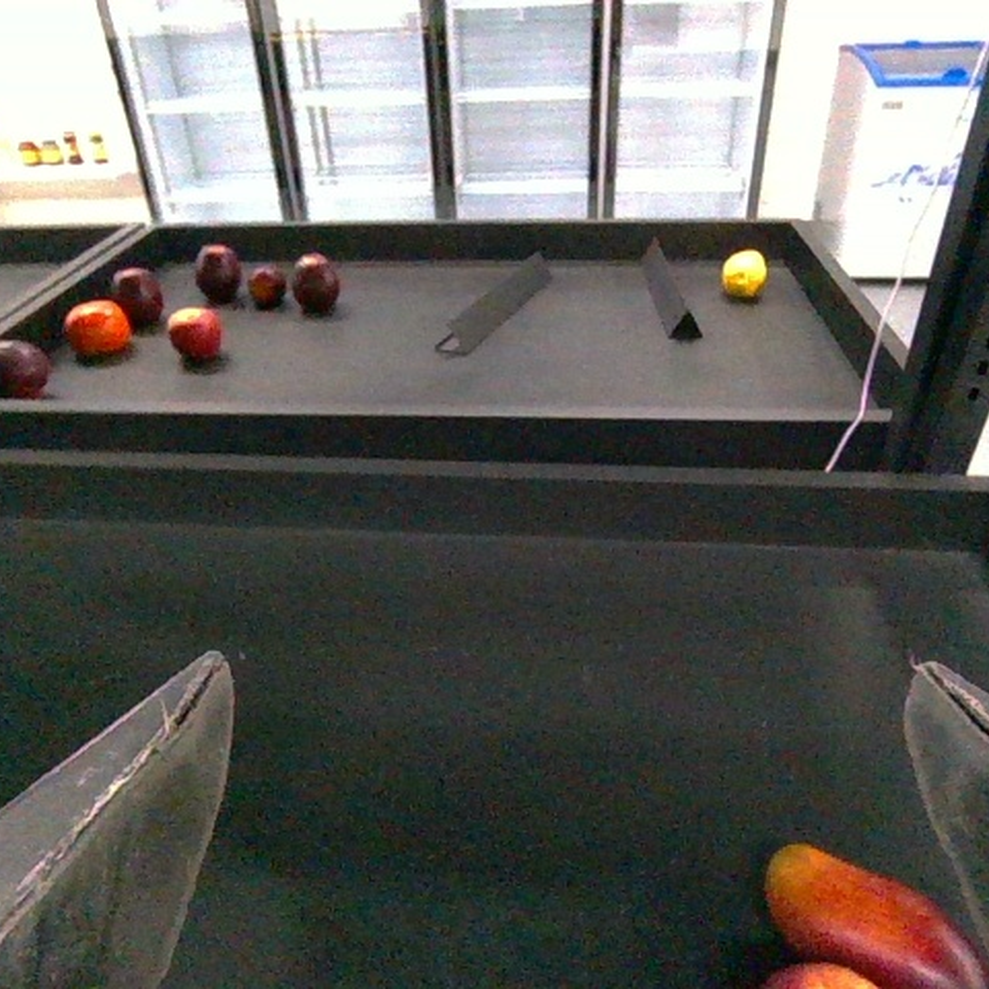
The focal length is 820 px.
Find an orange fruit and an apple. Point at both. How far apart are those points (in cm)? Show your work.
Orange fruit: at (97, 326), depth ≈ 116.4 cm
Apple: at (194, 332), depth ≈ 113.9 cm
Gap in the image plane ≈ 14.9 cm
Depth gap = 116.4 − 113.9 = 2.5 cm
Total distance = √(gap in the image plane² + depth gap²) = √(14.9² + 2.5²) = 15.1 cm
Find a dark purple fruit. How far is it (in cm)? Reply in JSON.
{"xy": [11, 369], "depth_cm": 102.5}
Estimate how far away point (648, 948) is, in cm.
46.3
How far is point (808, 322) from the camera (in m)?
1.240
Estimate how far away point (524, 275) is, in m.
1.370
